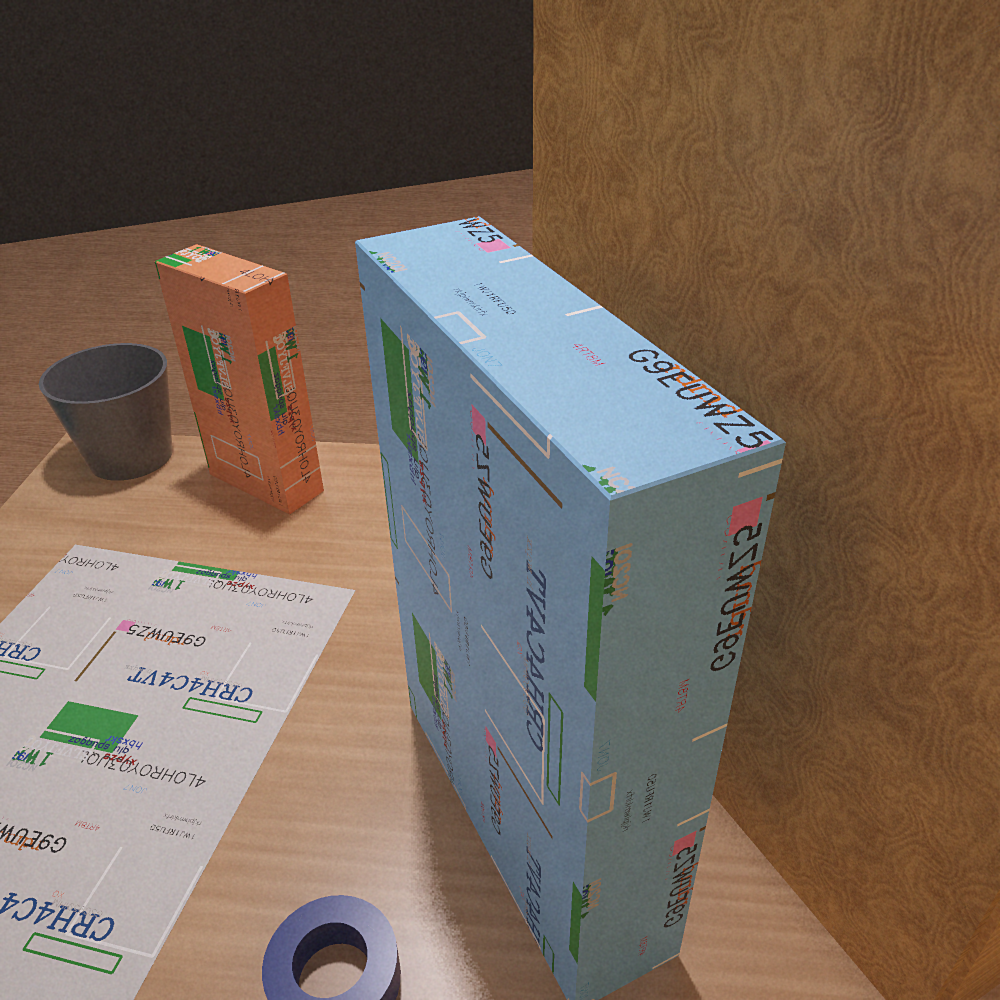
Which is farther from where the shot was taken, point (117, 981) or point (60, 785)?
point (60, 785)

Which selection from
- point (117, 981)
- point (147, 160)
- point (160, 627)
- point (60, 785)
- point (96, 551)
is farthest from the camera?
point (147, 160)

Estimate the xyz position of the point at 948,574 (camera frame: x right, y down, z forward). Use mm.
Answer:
(142, 24, 287)

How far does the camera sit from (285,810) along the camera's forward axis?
46.7 centimetres

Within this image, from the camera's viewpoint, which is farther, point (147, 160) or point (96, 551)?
point (147, 160)

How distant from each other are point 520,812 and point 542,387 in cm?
19.5

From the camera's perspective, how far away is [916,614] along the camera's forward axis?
0.304m

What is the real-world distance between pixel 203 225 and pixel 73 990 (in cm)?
289.1

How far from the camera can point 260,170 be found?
9.871ft

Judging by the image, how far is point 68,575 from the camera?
0.613 metres

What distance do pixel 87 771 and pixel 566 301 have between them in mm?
371

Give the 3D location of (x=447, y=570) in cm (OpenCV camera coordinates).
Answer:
(-2.1, 2.8, 36.6)

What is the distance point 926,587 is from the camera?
29.7 cm

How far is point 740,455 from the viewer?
23.2 cm

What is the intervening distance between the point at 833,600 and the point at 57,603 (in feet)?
1.590

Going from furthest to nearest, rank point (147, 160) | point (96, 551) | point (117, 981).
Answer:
point (147, 160) → point (96, 551) → point (117, 981)

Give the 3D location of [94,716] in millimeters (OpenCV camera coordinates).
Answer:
(-231, 123, 517)

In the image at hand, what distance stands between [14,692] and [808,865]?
0.444m

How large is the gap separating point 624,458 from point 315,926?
28.2 centimetres

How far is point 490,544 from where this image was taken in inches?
12.15

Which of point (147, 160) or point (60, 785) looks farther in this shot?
point (147, 160)

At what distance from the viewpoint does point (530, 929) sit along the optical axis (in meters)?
0.412

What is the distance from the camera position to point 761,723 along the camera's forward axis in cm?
40.8
